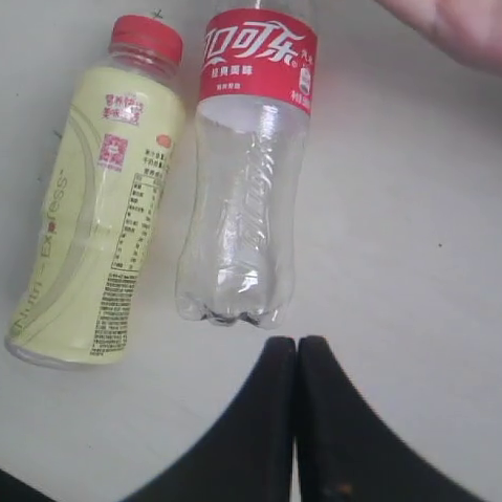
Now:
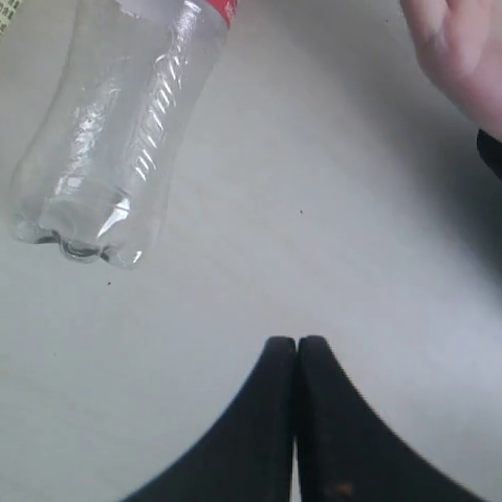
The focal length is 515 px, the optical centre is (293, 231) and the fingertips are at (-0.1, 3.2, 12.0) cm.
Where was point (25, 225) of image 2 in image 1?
[193, 308]
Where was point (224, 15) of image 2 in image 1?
[294, 103]
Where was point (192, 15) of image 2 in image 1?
[271, 116]
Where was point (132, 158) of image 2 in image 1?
[250, 236]
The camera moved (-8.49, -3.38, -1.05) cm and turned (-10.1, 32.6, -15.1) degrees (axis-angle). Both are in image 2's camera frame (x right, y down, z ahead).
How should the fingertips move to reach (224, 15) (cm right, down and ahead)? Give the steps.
Same point in image 1: (294, 103)
Lens distortion: small
With the camera's turn undone = (294, 103) rotated by (10.1, -32.6, 15.1) degrees = (17, -71)
Parallax in x = 17 - 224 = -207 px
Pixels from centre = 17 - 293 = -276 px
Depth = (focal length · move right - pixels from centre · move ahead) / parallax = (515 · (-8.49) - (-276) · (-1.05)) / (-207) = (-4372.35 - 289.8) / (-207) = -4662.15 / (-207) = 22.5 cm
Right of the camera = (x - centre x) · depth / focal length = (224 - 293) · 22.5 / 515 = -3.0 cm
Down from the camera = (y - centre y) · depth / focal length = (15 - 231) · 22.5 / 515 = -9.4 cm
Offset = (right, down, depth) - fingertips = (-3.0, -9.4, 22.5) - (-0.1, 3.2, 12.0) = (-2.9, -12.6, 10.5) cm
Is that point where the fingertips would close? no
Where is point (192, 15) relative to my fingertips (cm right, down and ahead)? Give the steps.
Same point in image 1: (271, 116)
Lens distortion: small
With the camera's turn undone = (271, 116) rotated by (10.1, -32.6, 15.1) degrees = (-20, -69)
Parallax in x = -20 - 192 = -212 px
Pixels from centre = -20 - 293 = -313 px
Depth = (focal length · move right - pixels from centre · move ahead) / parallax = (515 · (-8.49) - (-313) · (-1.05)) / (-212) = (-4372.35 - 328.65) / (-212) = -4701 / (-212) = 22.2 cm
Right of the camera = (x - centre x) · depth / focal length = (192 - 293) · 22.2 / 515 = -4.4 cm
Down from the camera = (y - centre y) · depth / focal length = (15 - 231) · 22.2 / 515 = -9.3 cm
Offset = (right, down, depth) - fingertips = (-4.4, -9.3, 22.2) - (-0.1, 3.2, 12.0) = (-4.3, -12.5, 10.2) cm
Is that point where the fingertips would close? no
